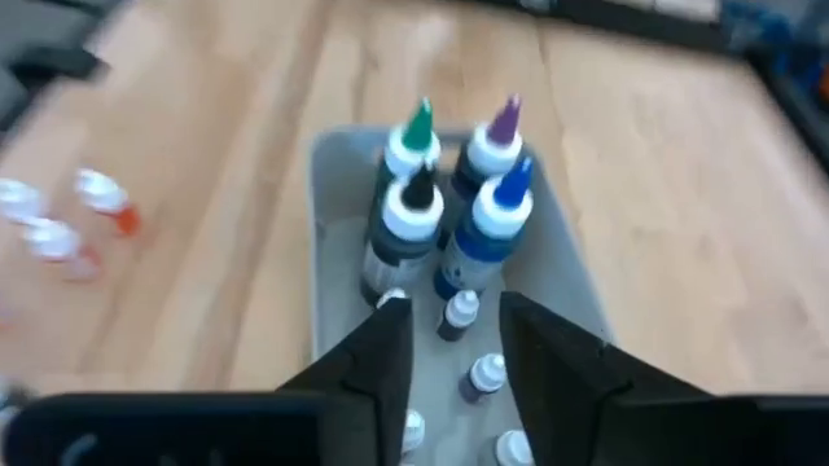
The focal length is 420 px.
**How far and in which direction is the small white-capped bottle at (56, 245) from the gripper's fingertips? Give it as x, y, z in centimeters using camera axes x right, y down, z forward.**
(-19.8, -1.4, 10.6)

